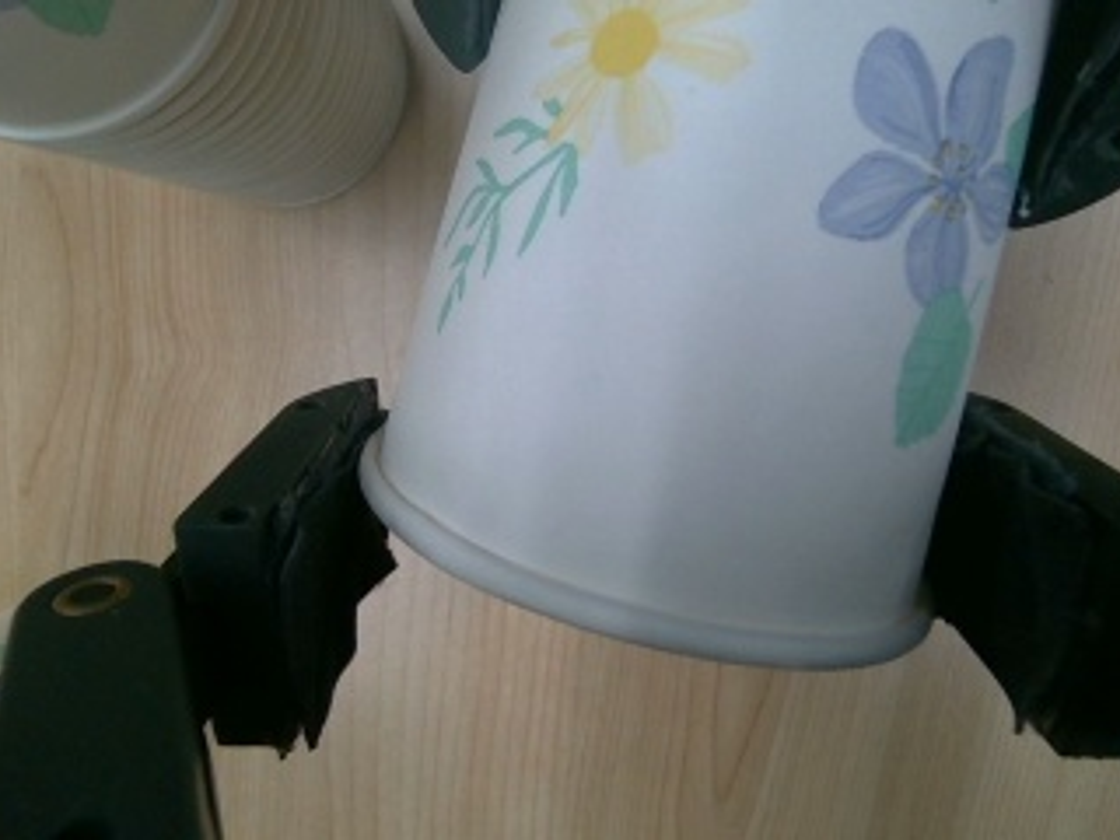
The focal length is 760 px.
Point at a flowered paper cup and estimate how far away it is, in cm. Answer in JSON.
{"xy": [659, 456], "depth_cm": 5.7}
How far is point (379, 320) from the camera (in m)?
0.217
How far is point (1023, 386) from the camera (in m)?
0.209
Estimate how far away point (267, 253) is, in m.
0.216
